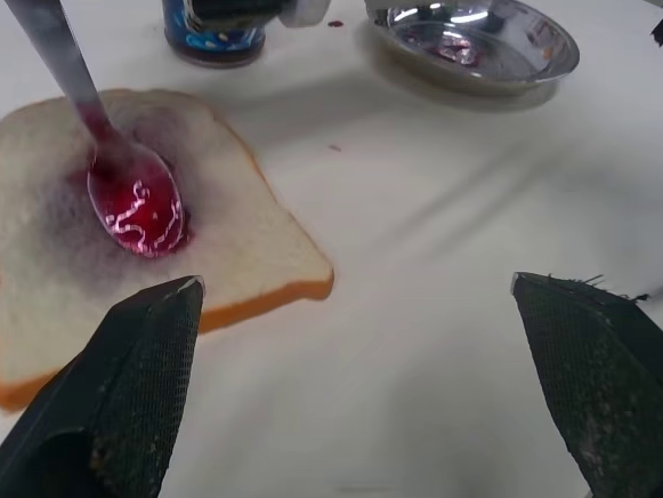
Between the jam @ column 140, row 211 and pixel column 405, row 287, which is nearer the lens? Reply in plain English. The jam @ column 140, row 211 is nearer.
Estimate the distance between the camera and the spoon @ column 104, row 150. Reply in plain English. It's 16.7 centimeters away.
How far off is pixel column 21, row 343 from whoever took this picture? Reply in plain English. About 12.9 centimeters from the camera.
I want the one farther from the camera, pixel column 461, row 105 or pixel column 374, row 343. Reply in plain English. The farther one is pixel column 461, row 105.
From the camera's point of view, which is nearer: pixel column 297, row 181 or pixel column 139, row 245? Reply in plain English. Looks like pixel column 139, row 245.
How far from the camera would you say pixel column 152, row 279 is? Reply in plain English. Depth: 15.0 centimeters.
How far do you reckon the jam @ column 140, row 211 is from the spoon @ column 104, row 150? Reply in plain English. I'd say 3.4 centimeters.
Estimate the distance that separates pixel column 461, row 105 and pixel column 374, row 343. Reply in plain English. roughly 18.3 centimeters
